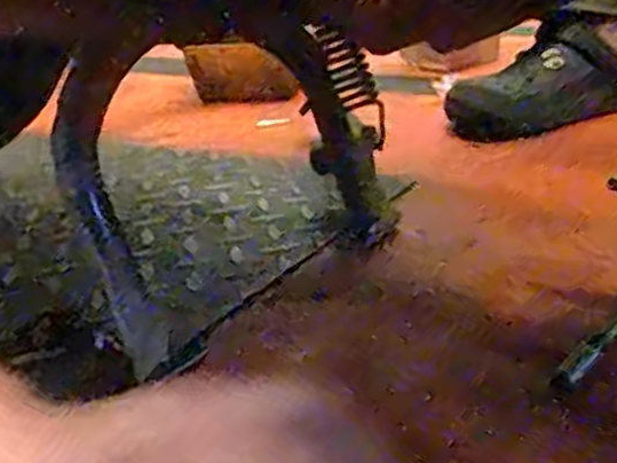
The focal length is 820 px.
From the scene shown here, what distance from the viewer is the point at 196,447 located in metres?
0.238

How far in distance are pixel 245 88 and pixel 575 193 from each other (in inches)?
19.45

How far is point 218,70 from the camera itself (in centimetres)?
102.4

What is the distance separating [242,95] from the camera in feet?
3.348

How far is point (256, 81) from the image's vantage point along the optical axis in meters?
0.997

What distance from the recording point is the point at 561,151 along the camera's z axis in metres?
0.721

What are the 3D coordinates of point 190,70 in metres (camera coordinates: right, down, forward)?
(-0.141, -0.194, 1.037)

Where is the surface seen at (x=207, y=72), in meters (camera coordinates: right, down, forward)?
(-0.119, -0.190, 1.031)

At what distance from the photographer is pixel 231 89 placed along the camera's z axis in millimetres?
1024

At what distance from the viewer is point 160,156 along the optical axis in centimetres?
81.6

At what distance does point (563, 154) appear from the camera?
712 millimetres

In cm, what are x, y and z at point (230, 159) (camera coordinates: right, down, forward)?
(-7.2, -6.6, 79.5)

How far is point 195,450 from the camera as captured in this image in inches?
9.36
